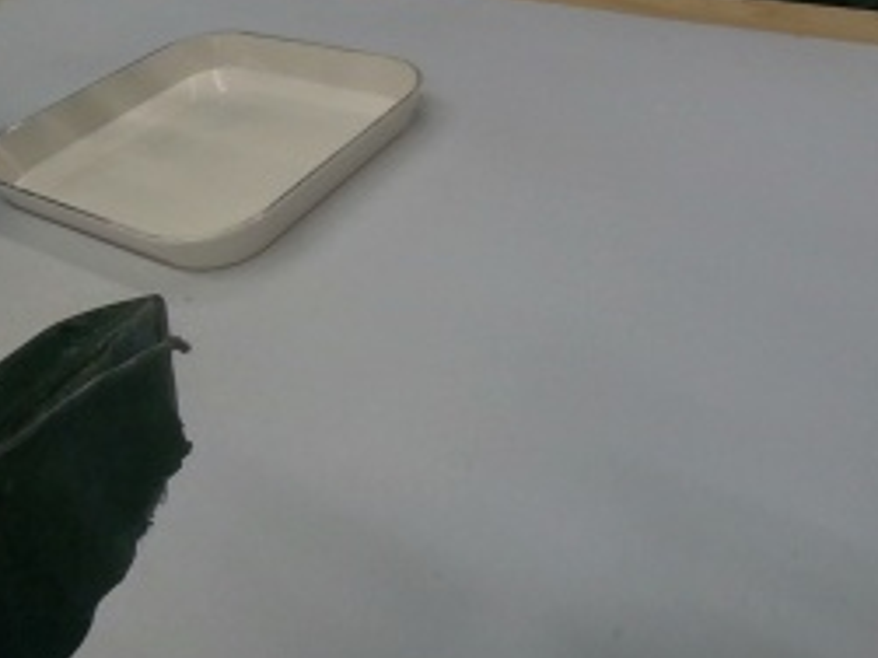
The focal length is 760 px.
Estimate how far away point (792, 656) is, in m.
0.155
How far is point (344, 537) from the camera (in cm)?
18.4
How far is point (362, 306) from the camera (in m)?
0.249
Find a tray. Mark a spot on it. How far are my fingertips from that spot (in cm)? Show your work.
Where the fingertips would meet: at (527, 327), depth ≈ 11.2 cm
Tray: at (183, 159), depth ≈ 32.9 cm
Ahead = object depth − fingertip depth = 32.9 − 11.2 = 21.7 cm
Right of the fingertips ≈ -13.2 cm
Down from the fingertips ≈ -6.0 cm
Straight-line distance = √(ahead² + right² + down²) = √(21.7² + (-13.2)² + (-6.0)²) = 26.1 cm
